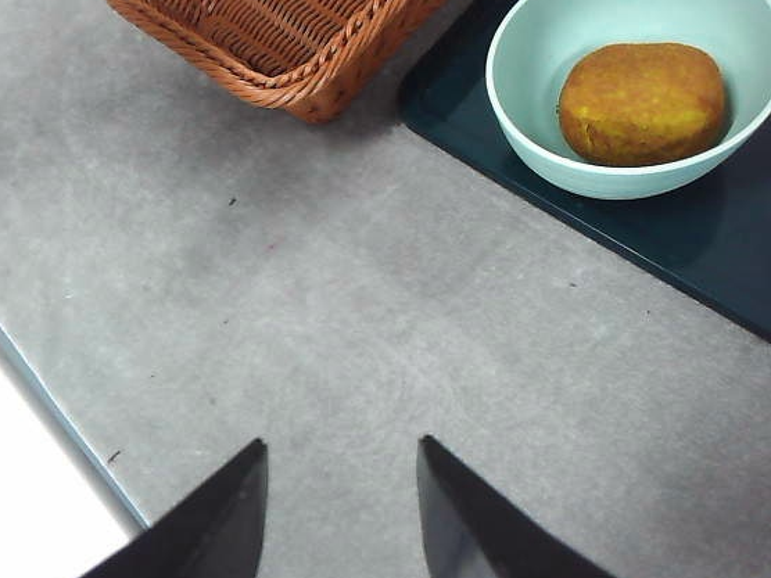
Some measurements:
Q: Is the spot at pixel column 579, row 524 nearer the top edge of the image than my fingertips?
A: No.
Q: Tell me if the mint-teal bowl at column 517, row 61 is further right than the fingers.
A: Yes
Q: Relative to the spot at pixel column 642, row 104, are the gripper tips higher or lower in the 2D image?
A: The gripper tips are lower in the 2D image.
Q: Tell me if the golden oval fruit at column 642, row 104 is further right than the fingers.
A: Yes
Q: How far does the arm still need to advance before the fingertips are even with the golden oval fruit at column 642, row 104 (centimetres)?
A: It's 17.6cm.
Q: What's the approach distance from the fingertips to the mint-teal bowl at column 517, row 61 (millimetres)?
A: 217mm from the fingertips.
